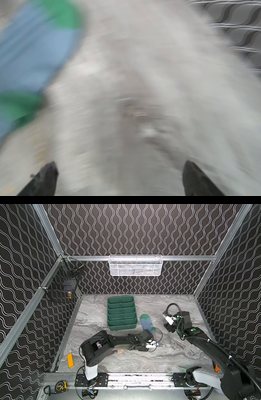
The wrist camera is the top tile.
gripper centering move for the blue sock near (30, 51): left by 12.1 cm, up by 0.5 cm
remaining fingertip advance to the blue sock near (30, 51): 16.9 cm
